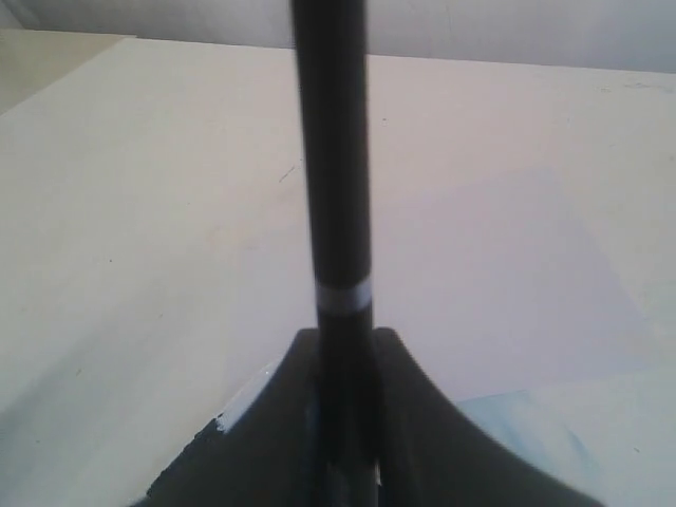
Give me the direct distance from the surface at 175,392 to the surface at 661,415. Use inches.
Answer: 13
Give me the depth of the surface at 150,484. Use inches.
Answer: 14
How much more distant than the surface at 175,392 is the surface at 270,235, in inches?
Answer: 4
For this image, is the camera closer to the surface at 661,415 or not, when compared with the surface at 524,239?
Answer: yes
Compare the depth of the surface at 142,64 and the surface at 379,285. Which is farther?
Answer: surface at 142,64
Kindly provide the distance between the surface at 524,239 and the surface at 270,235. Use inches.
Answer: 9
